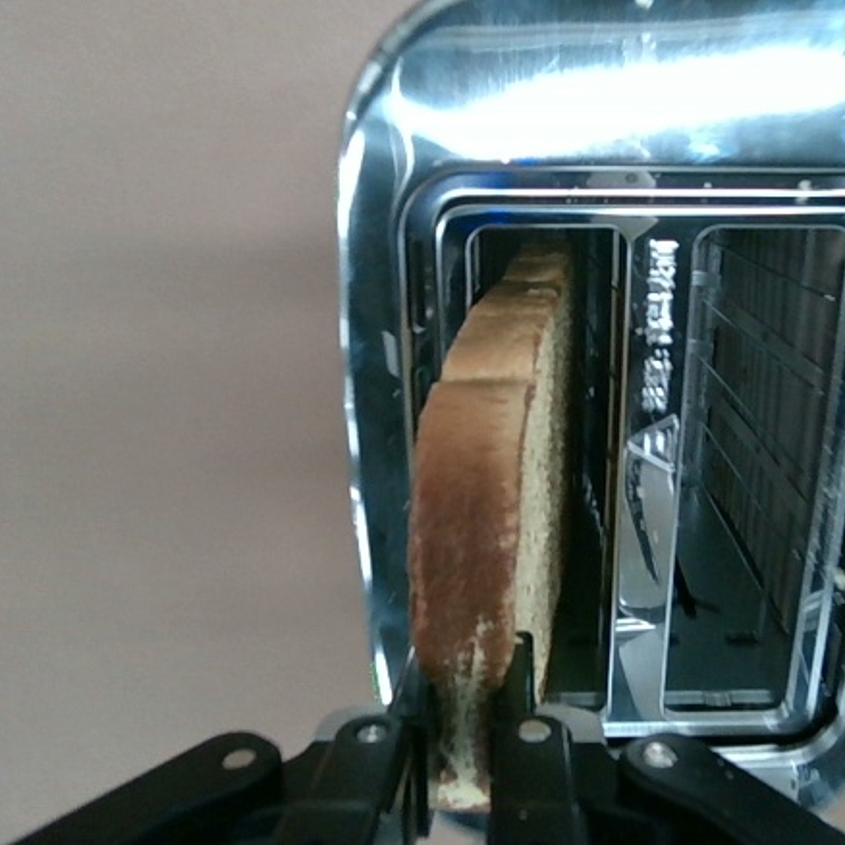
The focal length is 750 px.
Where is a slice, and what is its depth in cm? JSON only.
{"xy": [492, 479], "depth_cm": 13.5}
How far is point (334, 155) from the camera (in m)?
0.34
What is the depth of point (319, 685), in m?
0.43
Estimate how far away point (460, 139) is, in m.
0.16
